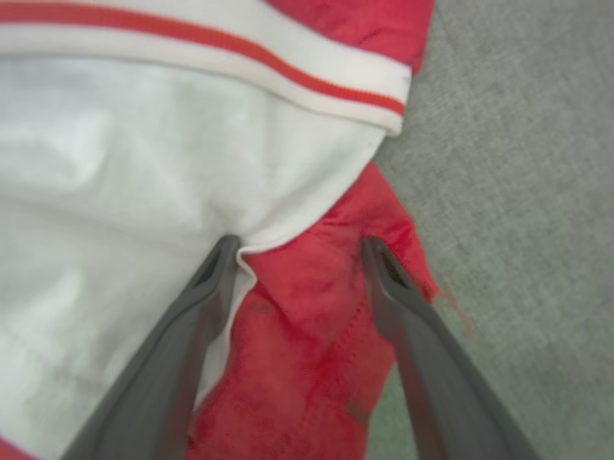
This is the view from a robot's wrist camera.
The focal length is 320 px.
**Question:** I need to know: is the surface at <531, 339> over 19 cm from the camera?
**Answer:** no

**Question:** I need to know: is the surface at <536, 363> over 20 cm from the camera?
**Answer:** no

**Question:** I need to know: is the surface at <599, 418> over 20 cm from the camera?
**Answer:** no

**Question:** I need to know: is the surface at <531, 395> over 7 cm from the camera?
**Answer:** yes

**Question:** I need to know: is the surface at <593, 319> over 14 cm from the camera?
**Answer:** no

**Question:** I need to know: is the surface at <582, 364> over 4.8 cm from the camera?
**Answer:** yes

